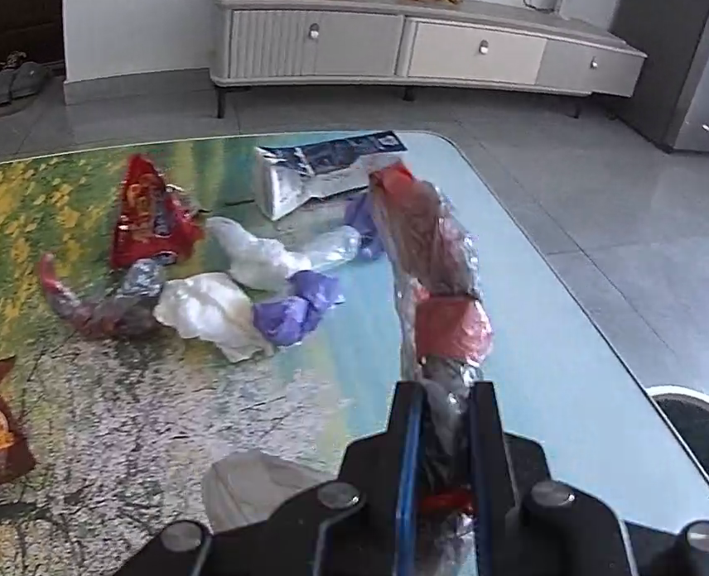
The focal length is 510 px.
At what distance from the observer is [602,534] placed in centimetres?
6.6

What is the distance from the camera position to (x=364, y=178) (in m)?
0.427

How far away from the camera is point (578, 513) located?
0.072 metres

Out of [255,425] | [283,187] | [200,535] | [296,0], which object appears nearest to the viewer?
[200,535]

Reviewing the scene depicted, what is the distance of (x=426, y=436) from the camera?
10.9 cm

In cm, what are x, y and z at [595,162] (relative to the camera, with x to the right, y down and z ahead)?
(87.5, -46.1, 167.2)

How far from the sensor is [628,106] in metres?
2.030

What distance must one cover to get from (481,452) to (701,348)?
1.180 m

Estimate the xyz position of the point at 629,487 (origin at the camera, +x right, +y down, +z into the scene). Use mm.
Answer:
(154, 119, 247)

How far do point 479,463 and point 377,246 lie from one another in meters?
0.298

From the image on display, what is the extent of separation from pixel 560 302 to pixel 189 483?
0.947 ft

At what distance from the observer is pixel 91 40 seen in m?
1.541

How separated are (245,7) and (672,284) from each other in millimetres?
1483

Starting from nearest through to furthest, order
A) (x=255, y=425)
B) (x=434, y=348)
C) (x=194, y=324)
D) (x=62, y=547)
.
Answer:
1. (x=434, y=348)
2. (x=62, y=547)
3. (x=255, y=425)
4. (x=194, y=324)

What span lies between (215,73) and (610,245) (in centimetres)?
133.6

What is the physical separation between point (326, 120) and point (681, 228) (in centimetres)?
123.6

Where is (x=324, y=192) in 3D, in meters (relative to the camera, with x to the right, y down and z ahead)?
(-0.027, -0.080, 0.425)

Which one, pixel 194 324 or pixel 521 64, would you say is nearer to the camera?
pixel 194 324

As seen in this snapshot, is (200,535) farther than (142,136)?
No

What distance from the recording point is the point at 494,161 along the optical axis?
1554 millimetres

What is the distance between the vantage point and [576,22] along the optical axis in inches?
73.75

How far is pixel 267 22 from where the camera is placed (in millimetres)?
1423

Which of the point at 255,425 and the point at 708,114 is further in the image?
the point at 708,114
